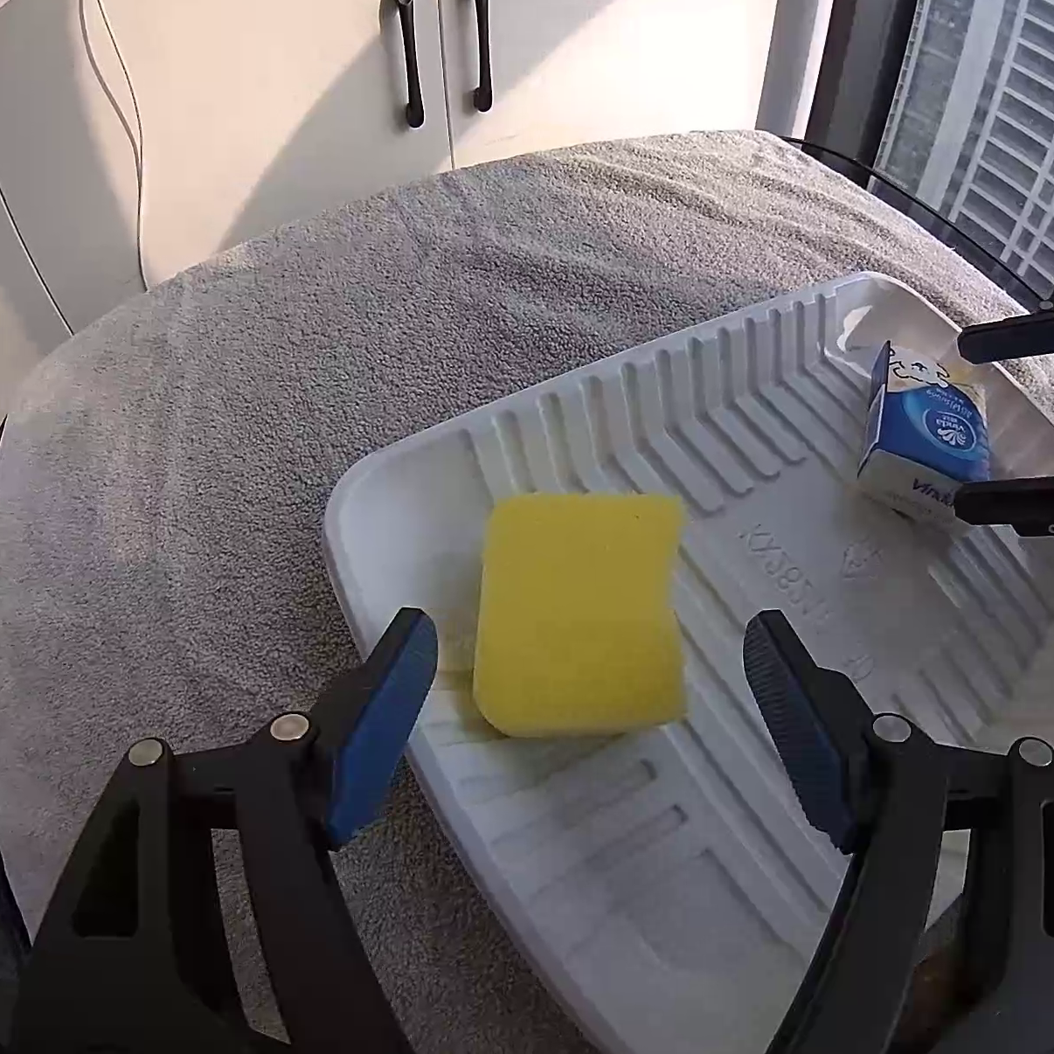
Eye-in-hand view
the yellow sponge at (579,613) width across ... 5 cm.
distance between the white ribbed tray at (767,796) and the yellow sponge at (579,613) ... 8 cm.
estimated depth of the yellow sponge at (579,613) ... 13 cm.
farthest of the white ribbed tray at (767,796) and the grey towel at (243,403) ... The grey towel.
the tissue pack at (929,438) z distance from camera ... 17 cm.
